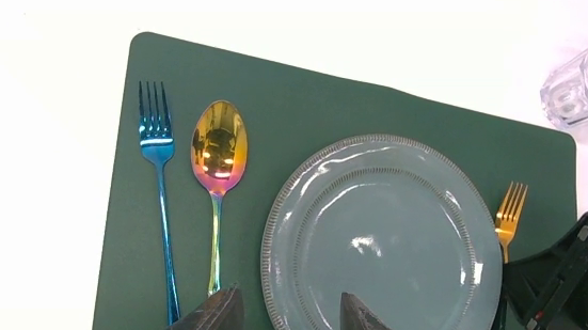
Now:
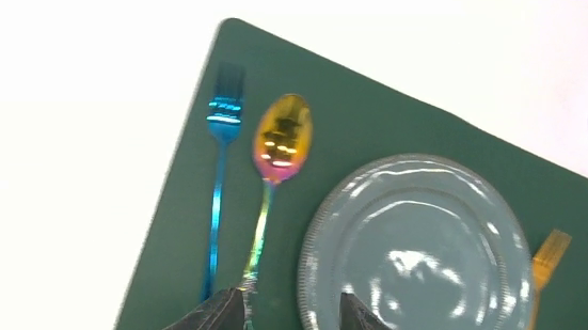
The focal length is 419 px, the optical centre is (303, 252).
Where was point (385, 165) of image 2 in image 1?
[329, 153]
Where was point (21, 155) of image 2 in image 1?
out of view
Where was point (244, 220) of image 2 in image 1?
[197, 238]
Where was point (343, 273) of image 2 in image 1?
[306, 272]
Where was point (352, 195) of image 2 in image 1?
[301, 192]
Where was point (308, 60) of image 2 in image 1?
[232, 62]
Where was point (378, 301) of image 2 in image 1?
hidden
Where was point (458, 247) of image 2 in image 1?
[418, 221]
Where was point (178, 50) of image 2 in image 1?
[94, 77]
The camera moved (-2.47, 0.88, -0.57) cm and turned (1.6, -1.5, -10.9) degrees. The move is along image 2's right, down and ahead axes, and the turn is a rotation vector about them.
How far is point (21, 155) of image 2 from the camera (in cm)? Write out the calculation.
Match in image 1: out of view, so can't triangulate
Depth by eye ~ 28.9 cm
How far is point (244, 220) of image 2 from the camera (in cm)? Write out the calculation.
Match in image 1: (197, 238)
Lens distortion: small
With the camera's turn undone = (197, 238) rotated by (-1.6, 1.5, 10.9) degrees = (212, 231)
Shift in x = 212 - 244 = -32 px
Pixels from centre = 212 - 303 = -91 px
Depth = (focal length * move right - pixels from centre * move ahead) / shift = (419 * (-2.47) - (-91) * (-0.57)) / (-32) = (-1034.93 - 51.87) / (-32) = -1086.8 / (-32) = 34.0 cm
